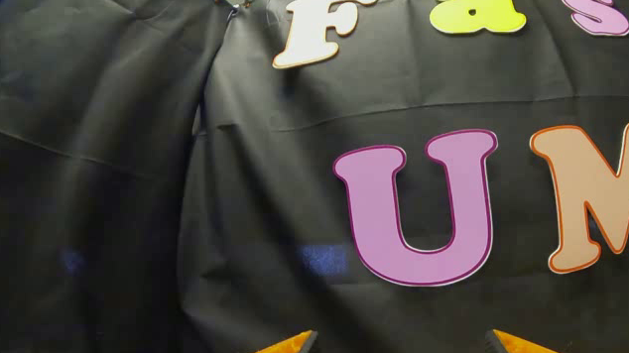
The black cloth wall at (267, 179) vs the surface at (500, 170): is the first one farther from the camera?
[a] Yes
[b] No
a
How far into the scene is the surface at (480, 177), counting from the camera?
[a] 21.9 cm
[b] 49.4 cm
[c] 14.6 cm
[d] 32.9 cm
b
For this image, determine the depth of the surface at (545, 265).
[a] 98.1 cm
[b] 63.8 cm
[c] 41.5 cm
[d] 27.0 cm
c
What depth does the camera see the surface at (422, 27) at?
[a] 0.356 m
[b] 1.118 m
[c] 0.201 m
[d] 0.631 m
d
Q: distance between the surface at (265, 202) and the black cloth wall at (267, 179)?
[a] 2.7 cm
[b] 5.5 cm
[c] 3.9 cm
b
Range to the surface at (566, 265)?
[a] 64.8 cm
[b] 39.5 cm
b
